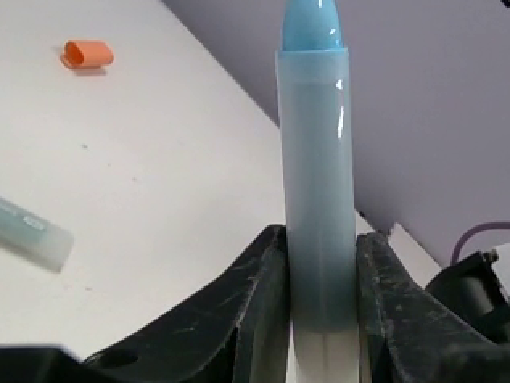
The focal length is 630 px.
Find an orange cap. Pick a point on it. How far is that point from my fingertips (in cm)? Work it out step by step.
Where the fingertips would meet: at (324, 240), depth ≈ 14.9 cm
Orange cap: at (81, 53), depth ≈ 51.9 cm
Forward = object depth - fingertip depth = 51.9 - 14.9 = 37.0 cm
Right of the fingertips ≈ -21.6 cm
Down from the fingertips ≈ -11.4 cm
Total distance = √(forward² + right² + down²) = √(37.0² + (-21.6)² + (-11.4)²) = 44.3 cm
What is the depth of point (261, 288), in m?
0.105
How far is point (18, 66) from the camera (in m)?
0.475
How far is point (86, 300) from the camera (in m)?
0.384
